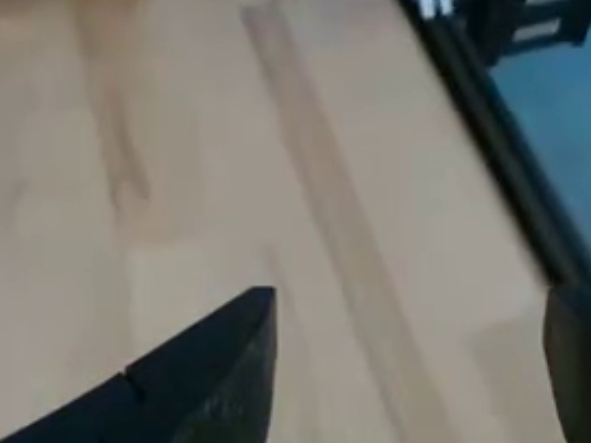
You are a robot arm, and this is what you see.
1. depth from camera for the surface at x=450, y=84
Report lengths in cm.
approx. 39.7 centimetres
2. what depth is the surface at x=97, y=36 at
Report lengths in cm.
approx. 41.8 centimetres
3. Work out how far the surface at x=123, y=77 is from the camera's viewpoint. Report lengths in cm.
approx. 40.3 centimetres
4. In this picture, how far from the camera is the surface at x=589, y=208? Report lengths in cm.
approx. 127.6 centimetres
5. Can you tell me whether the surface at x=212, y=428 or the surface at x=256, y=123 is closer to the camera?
the surface at x=212, y=428
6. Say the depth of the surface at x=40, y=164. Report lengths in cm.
approx. 37.4 centimetres
